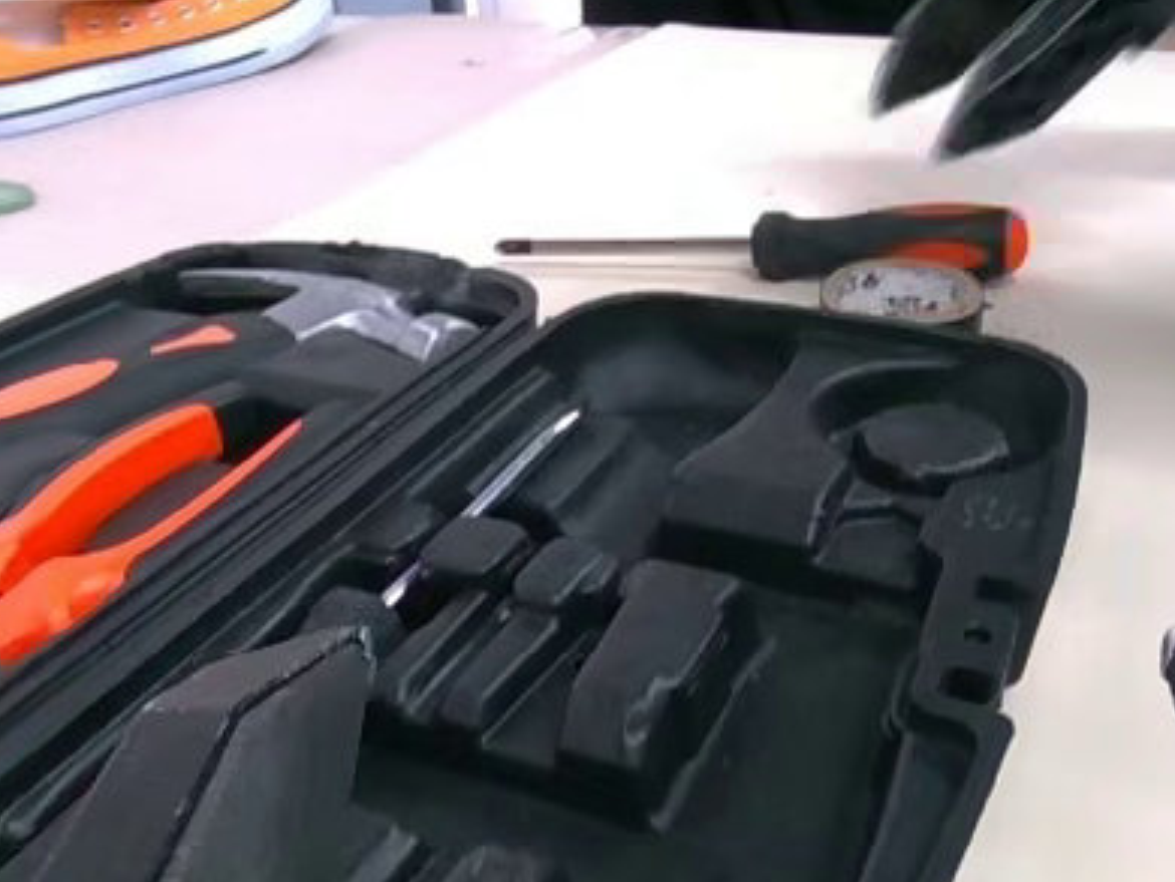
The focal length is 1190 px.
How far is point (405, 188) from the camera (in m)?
0.49
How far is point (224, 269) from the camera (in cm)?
35.4
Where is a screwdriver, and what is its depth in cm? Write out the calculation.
Position in the image: (965, 236)
Opposite edges: (498, 243), (1028, 243)
Size in pixels = 1028 - 498 = 530 px
Real size ≈ 18.0 cm
Distance = focal length · real size / size in pixels = 1190 · 18.0 / 530 = 40.4 cm
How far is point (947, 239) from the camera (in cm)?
37.7
